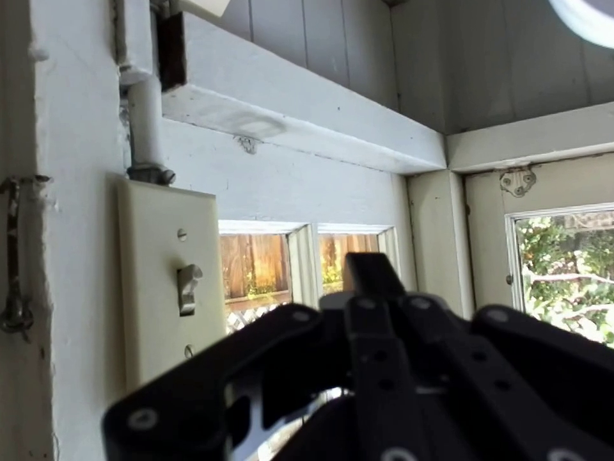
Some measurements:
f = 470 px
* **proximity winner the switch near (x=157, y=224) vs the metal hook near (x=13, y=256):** The metal hook
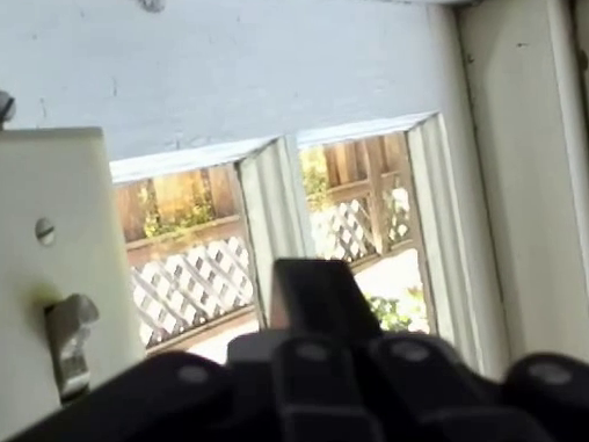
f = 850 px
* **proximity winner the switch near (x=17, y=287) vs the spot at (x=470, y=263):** The switch near (x=17, y=287)
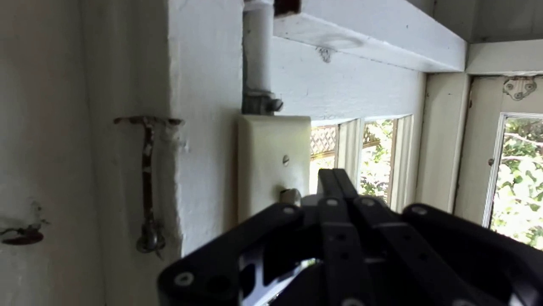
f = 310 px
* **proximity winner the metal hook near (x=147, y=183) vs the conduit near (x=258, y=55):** The metal hook
